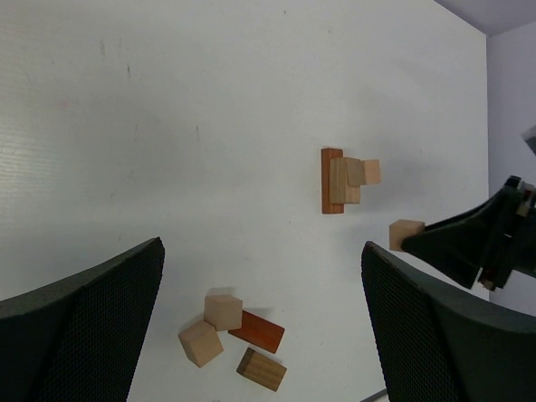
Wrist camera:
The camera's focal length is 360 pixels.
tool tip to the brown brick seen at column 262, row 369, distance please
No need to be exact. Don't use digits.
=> Thirty-two centimetres.
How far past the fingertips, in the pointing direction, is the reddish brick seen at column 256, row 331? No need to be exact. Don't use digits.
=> Six centimetres.
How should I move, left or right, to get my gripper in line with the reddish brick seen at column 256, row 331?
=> Left.
